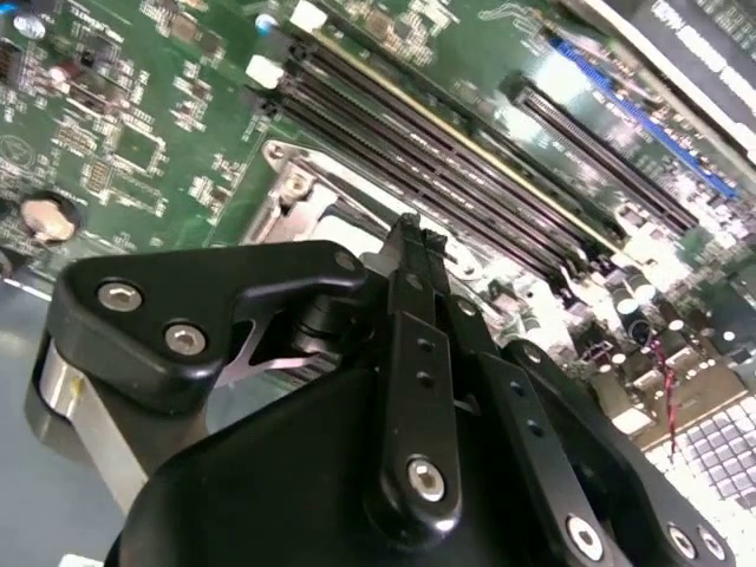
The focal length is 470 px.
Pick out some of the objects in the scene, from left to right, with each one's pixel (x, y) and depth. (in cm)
green motherboard: [180, 164], 18.1 cm
red wire: [669, 373], 21.7 cm

